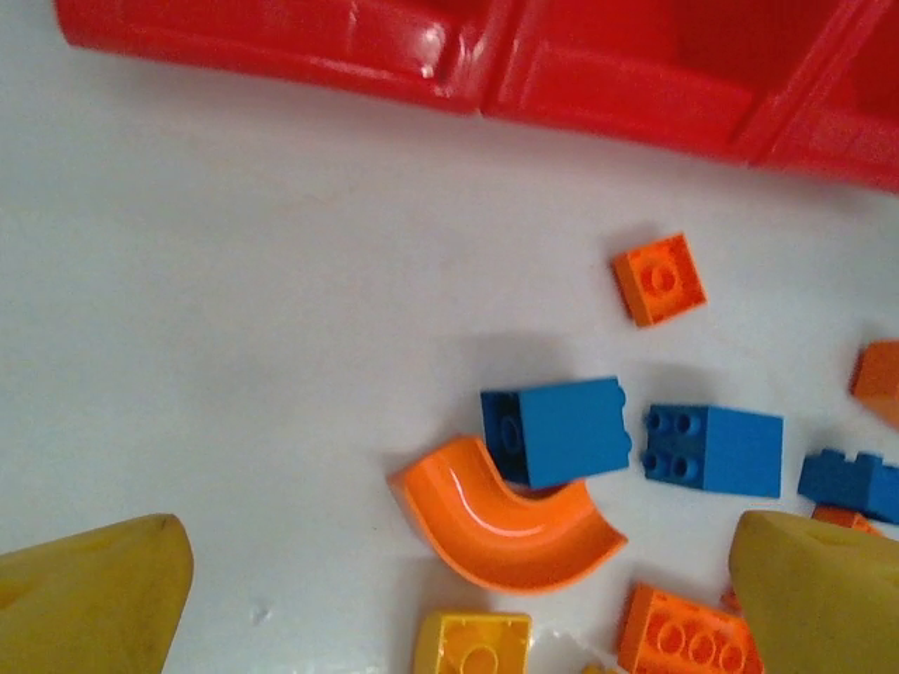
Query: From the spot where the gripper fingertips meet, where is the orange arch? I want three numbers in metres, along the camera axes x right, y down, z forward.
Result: (0.015, 0.030, 0.094)
